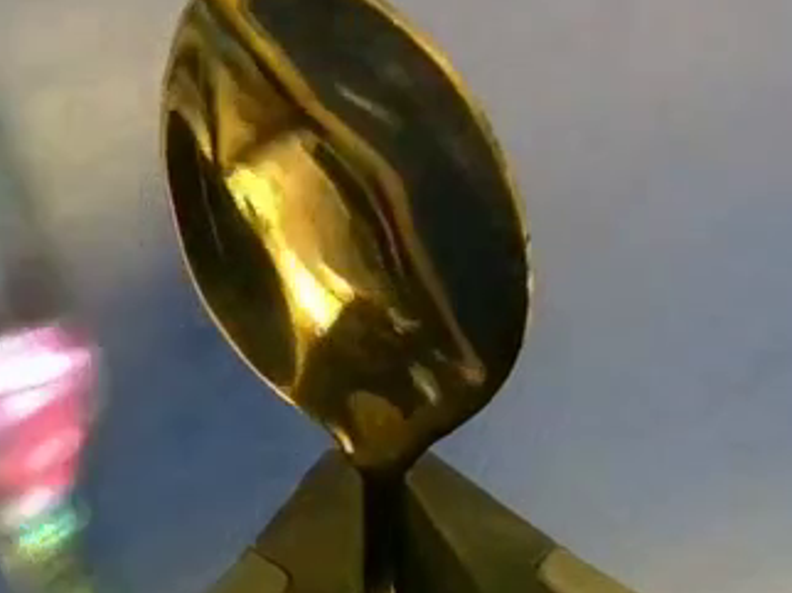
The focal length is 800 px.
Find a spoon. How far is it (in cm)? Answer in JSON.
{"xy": [340, 185], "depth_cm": 9.5}
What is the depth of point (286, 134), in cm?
9.5
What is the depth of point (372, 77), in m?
0.092
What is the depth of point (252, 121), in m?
0.096
